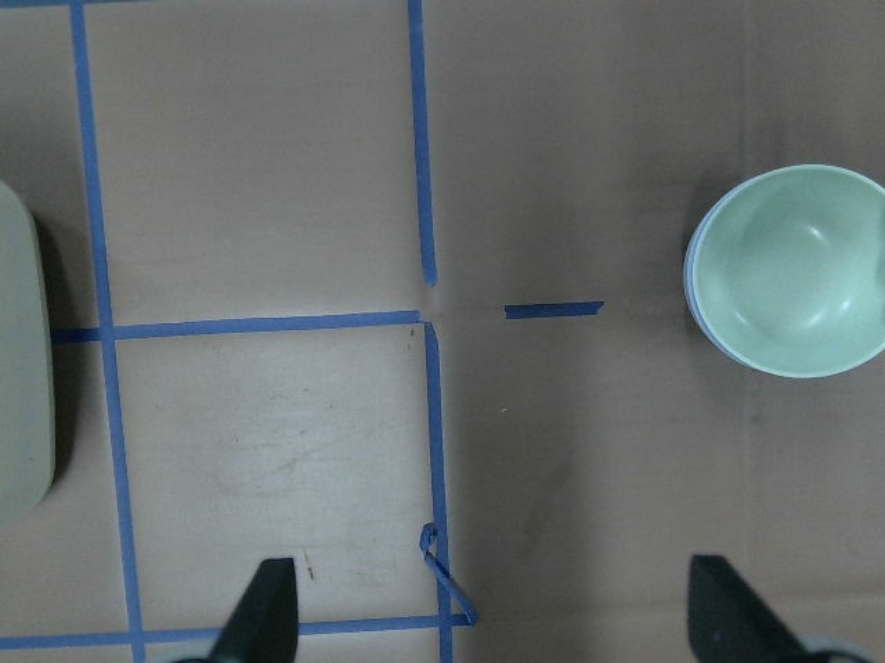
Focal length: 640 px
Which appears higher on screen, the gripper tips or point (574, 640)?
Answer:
In the shot, the gripper tips appear higher than point (574, 640).
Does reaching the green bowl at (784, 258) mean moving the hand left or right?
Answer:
My answer: right.
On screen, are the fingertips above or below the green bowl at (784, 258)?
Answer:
The fingertips appear below the green bowl at (784, 258) in the photo.
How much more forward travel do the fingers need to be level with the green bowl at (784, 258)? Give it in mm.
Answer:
319 millimeters ahead.
